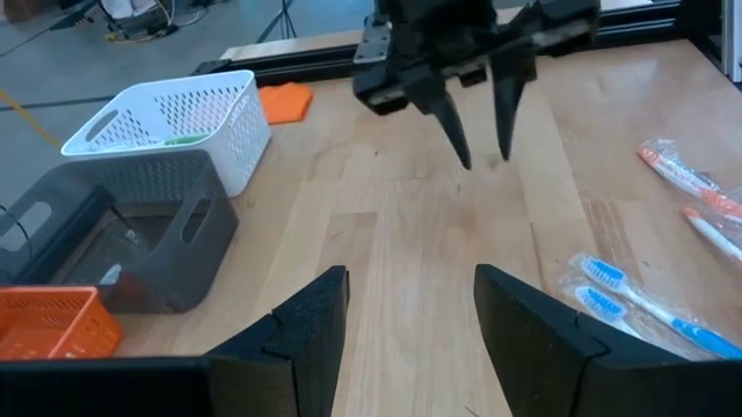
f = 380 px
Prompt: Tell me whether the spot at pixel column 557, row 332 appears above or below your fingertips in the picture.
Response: In the picture, the spot at pixel column 557, row 332 is below the fingertips.

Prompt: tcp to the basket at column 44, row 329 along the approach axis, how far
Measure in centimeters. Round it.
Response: The basket at column 44, row 329 is 19 cm ahead.

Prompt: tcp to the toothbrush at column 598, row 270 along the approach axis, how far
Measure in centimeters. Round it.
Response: The toothbrush at column 598, row 270 is 15 cm ahead.

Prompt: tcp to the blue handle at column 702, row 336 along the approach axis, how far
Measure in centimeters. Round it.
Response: The blue handle at column 702, row 336 is 10 cm ahead.

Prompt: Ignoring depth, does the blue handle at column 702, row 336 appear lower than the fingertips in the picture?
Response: Yes.

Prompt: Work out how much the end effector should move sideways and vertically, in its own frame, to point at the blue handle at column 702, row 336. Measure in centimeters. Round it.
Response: The gripper should go 20 cm right and 10 cm down.

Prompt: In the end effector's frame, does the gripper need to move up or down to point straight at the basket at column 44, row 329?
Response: To aim directly at the basket at column 44, row 329, the end effector must shift, in its own frame, down.

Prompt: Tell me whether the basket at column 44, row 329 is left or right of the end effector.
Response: Left, as far as I can tell.

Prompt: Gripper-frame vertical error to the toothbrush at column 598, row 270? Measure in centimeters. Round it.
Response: For the arm to point straight at the toothbrush at column 598, row 270, its up/down shift in the gripper's frame is 8 cm down.

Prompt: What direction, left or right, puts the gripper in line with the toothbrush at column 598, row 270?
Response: Right.

